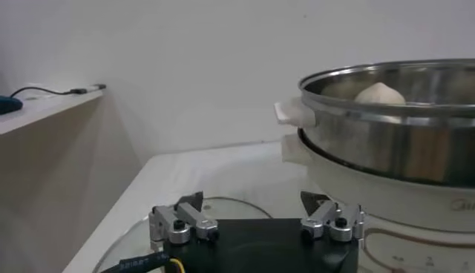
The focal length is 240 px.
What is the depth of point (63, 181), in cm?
76.1
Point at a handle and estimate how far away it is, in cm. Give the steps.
Location: (294, 113)
Opposite edges: (274, 112), (314, 112)
Apparent size = 314 − 274 = 40 px
Actual size ≈ 5.3 cm
Depth = focal length × actual size ÷ apparent size = 240 × 5.3 ÷ 40 = 31.8 cm
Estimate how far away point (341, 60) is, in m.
0.63
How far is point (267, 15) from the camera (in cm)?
59.2
